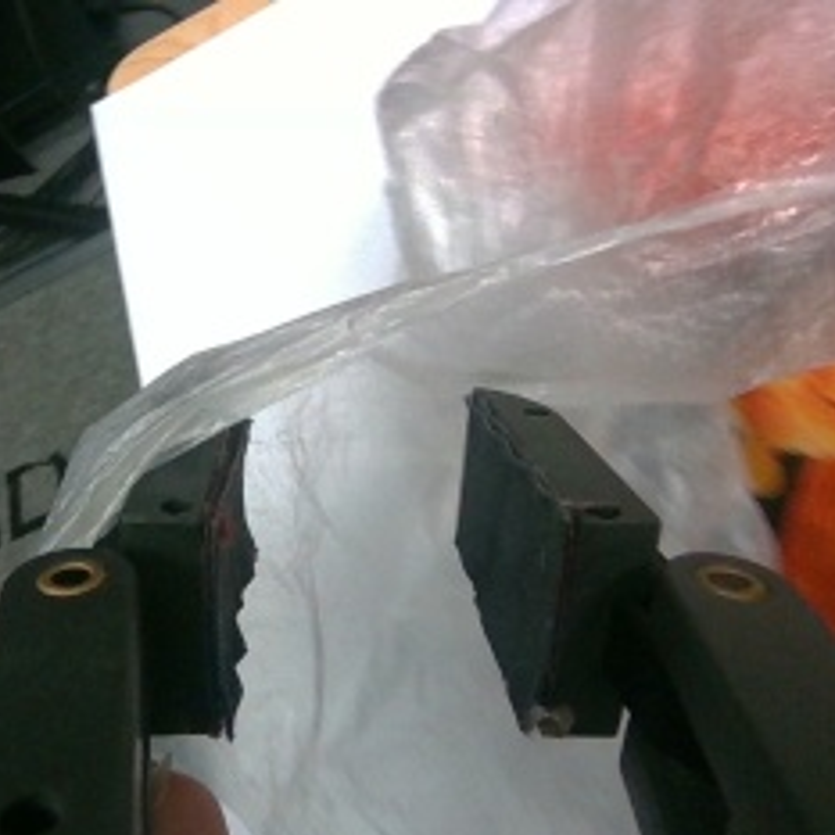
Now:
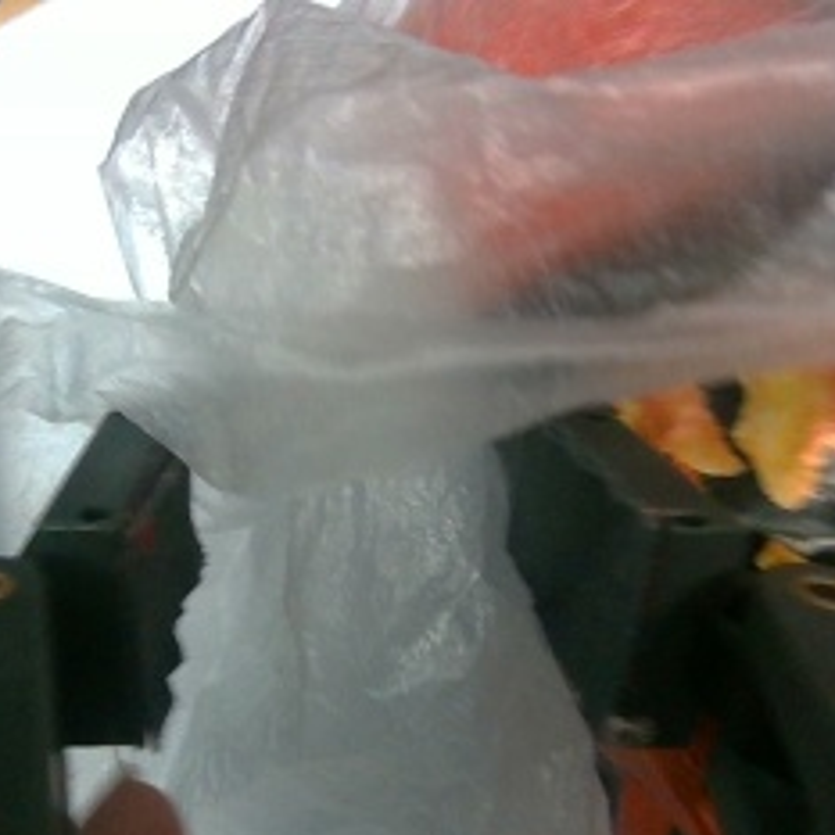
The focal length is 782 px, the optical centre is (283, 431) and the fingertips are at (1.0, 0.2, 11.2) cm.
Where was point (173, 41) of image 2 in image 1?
[299, 88]
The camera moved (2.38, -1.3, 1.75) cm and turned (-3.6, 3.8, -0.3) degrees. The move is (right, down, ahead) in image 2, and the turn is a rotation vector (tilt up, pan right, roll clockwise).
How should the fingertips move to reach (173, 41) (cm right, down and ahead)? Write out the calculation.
Same point in image 1: (299, 88)
Lens distortion: small
Corrected for the turn = (299, 88) rotated by (3.6, -3.8, 0.3) degrees = (249, 27)
Parallax in x = 249 - 173 = 76 px
Pixels from centre = 249 - 283 = -34 px
Depth = (focal length · move right - pixels from centre · move ahead) / parallax = (782 · 2.38 - (-34) · 1.75) / 76 = (1861.16 - (-59.5)) / 76 = 1920.66 / 76 = 25.3 cm
Right of the camera = (x - centre x) · depth / focal length = (173 - 283) · 25.3 / 782 = -3.6 cm
Down from the camera = (y - centre y) · depth / focal length = (41 - 431) · 25.3 / 782 = -12.6 cm
From the fingertips = (right, down, depth) - fingertips = (-3.6, -12.6, 25.3) - (1.0, 0.2, 11.2) = (-4.6, -12.8, 14.1) cm
Would the fingertips close on that exact spot? no
